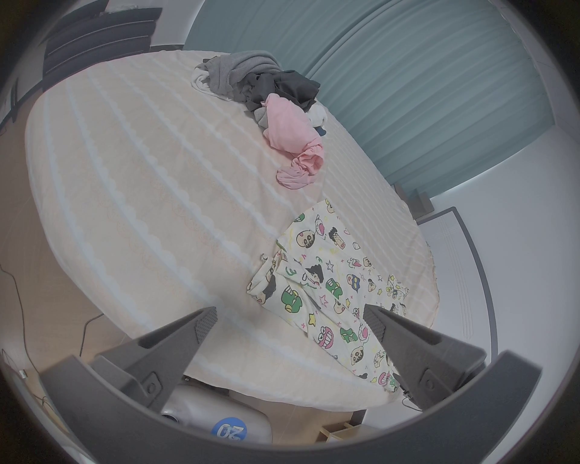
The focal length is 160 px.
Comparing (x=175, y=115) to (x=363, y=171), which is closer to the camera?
(x=175, y=115)

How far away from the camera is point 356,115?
3.682 feet

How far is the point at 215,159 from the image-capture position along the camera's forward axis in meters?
0.267

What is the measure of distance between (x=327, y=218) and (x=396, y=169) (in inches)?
58.27

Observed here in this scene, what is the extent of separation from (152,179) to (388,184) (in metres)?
1.435

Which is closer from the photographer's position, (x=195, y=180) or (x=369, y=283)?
(x=195, y=180)

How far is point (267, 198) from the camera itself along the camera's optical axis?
1.021 feet

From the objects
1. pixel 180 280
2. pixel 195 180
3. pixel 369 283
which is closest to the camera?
pixel 180 280

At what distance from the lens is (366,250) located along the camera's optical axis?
48.0 centimetres

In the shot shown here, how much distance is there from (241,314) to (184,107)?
44.6cm

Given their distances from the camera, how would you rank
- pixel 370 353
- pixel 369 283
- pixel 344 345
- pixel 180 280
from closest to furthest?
pixel 180 280, pixel 344 345, pixel 370 353, pixel 369 283

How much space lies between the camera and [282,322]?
0.228 metres

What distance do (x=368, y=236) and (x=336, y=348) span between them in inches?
15.66

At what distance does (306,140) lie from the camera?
13.67 inches

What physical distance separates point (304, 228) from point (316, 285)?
118mm

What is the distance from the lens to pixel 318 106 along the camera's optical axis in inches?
17.32

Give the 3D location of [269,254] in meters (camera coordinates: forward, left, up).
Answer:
(0.266, 0.035, -0.038)

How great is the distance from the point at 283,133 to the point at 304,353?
1.521ft

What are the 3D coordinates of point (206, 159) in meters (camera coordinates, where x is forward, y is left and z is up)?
(0.256, 0.155, 0.136)

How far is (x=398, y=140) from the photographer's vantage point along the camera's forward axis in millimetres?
1121

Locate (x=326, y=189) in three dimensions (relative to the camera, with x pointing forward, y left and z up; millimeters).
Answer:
(466, -114, 131)

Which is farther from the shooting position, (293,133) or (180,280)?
(293,133)

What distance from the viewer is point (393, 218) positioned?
2.769 ft
